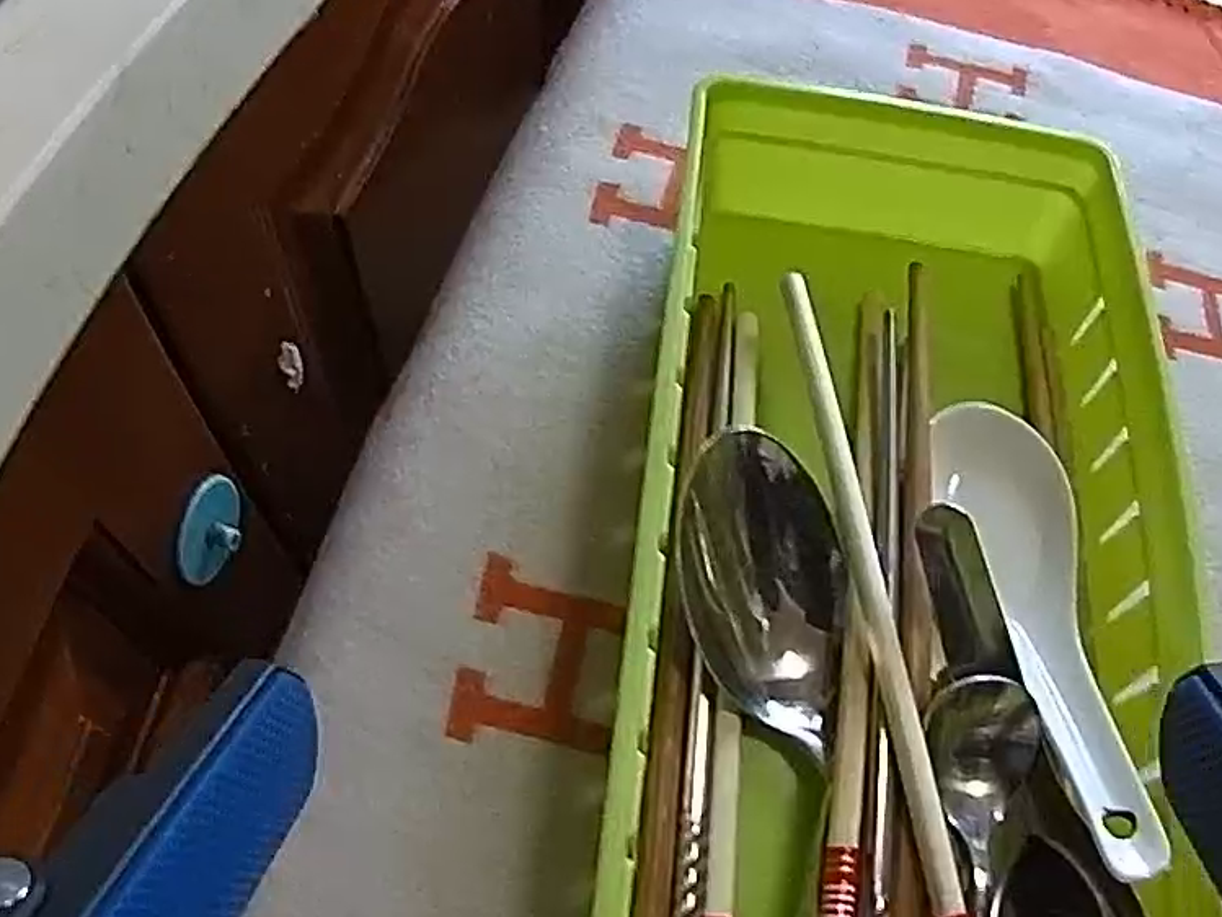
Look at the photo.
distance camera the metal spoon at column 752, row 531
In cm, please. 20.8 cm
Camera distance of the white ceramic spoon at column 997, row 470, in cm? 23.8 cm
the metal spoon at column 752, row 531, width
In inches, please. 1.3 in
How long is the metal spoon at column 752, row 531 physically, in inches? 2.6 in
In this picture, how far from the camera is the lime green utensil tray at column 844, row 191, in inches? 11.1 in
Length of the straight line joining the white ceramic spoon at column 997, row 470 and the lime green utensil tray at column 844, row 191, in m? 0.094 m
